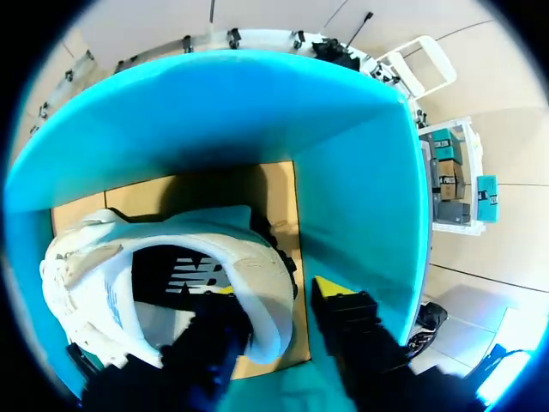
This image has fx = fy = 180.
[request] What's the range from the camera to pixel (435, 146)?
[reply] 954 mm
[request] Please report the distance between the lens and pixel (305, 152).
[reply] 147 mm
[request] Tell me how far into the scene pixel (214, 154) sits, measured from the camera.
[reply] 110 mm
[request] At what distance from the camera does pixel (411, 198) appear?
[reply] 63 mm
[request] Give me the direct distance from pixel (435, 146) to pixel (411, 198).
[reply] 1476 mm
